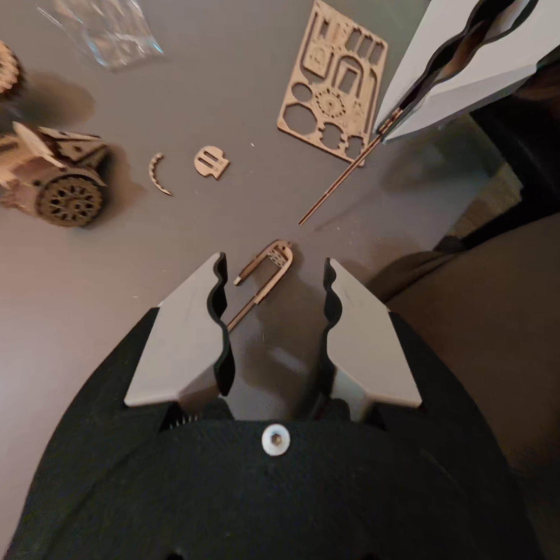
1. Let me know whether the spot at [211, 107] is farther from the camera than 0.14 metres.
yes
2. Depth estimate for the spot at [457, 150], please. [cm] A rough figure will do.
Around 27 centimetres.
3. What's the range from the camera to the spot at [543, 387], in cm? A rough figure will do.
Roughly 11 centimetres.
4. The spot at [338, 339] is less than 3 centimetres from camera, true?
no
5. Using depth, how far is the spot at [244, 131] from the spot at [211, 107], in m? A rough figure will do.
Around 0.03 metres, point to point.
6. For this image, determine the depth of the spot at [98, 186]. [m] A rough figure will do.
About 0.17 metres from the camera.
